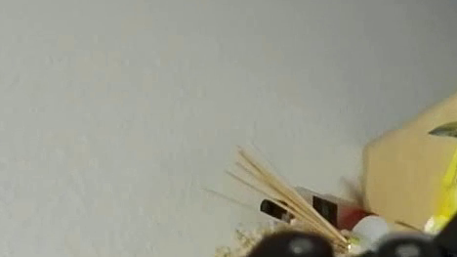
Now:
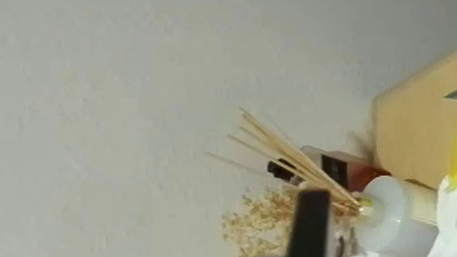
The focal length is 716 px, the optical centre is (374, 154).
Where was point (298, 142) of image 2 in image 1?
[292, 182]
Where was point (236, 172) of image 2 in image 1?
[231, 208]
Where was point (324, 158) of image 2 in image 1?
[316, 199]
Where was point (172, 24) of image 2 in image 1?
[174, 70]
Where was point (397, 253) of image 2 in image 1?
out of view
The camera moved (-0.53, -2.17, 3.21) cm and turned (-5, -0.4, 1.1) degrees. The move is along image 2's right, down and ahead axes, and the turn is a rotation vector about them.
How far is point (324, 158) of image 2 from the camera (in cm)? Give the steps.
Same point in image 1: (316, 199)
Lens distortion: small
With the camera's turn undone = (316, 199) rotated by (5, 0.4, -1.1) degrees = (321, 138)
Shift in y = 138 - 158 = -20 px
Pixels from centre = 138 - 154 = -16 px
Depth = (focal length × move down - pixels from centre × move ahead) / shift = (716 × (-2.17) - (-16) × 3.21) / (-20) = (-1553.72 - (-51.36)) / (-20) = -1502.36 / (-20) = 75.1 cm
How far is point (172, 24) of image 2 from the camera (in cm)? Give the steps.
Same point in image 1: (174, 70)
Lens distortion: small
With the camera's turn undone = (174, 70) rotated by (5, 0.4, -1.1) degrees = (174, 10)
Shift in y = 10 - 24 = -14 px
Pixels from centre = 10 - 154 = -144 px
Depth = (focal length × move down - pixels from centre × move ahead) / shift = (716 × (-2.17) - (-144) × 3.21) / (-14) = (-1553.72 - (-462.24)) / (-14) = -1091.48 / (-14) = 78.0 cm
